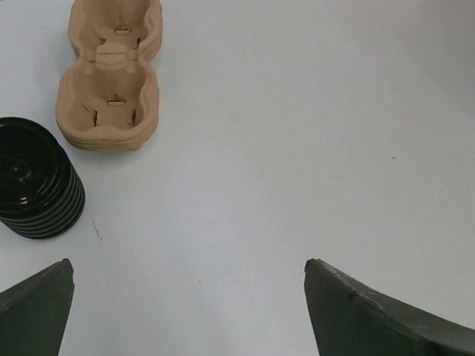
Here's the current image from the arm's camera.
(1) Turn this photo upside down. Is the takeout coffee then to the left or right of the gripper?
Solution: right
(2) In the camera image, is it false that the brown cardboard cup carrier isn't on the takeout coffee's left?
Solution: no
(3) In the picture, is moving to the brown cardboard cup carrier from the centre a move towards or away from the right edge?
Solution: away from
